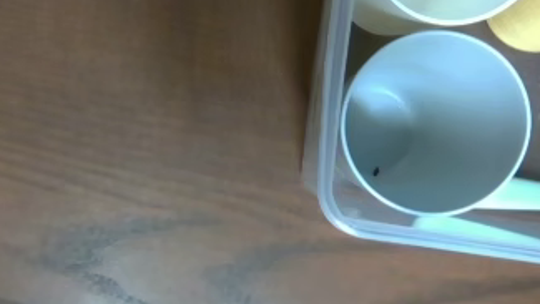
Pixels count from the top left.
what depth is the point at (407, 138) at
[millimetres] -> Approx. 320 mm.
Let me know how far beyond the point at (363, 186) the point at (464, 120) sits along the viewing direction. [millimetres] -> Approx. 41 mm.
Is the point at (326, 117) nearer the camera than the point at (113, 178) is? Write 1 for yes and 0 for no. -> 1
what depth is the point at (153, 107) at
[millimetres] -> Approx. 304 mm.
